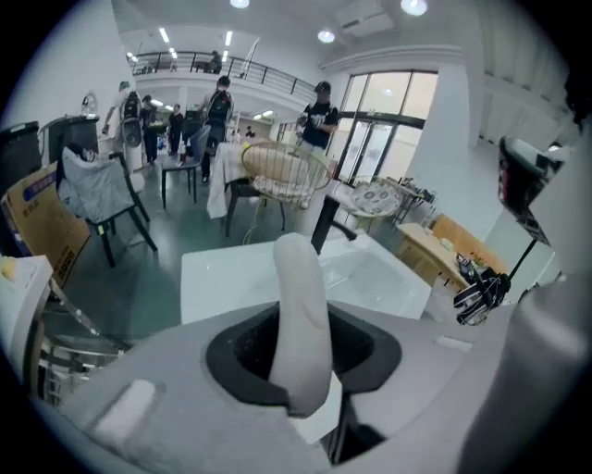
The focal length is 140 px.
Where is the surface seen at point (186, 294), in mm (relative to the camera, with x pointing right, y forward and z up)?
(-210, 211, -115)

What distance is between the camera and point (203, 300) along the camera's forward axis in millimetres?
215

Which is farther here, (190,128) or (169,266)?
(190,128)

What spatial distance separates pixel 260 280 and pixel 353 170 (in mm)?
5339

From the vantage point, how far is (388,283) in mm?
424

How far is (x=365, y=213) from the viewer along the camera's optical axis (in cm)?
96.3

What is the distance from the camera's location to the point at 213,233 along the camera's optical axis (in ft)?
3.384

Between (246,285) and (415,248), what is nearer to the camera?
(246,285)

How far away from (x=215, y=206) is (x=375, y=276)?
3.189 feet

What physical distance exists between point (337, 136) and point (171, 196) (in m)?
5.756

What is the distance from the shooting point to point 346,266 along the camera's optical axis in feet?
1.565

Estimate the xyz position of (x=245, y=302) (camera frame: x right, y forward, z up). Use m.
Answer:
(-0.100, 0.243, -0.130)

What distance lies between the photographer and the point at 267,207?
1691 mm

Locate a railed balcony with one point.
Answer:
(199, 69)

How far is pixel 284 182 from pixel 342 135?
5.201m

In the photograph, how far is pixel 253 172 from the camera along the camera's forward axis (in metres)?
0.871

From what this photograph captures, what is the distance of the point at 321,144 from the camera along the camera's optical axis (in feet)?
4.916

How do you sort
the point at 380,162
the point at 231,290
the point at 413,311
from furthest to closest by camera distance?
1. the point at 380,162
2. the point at 413,311
3. the point at 231,290
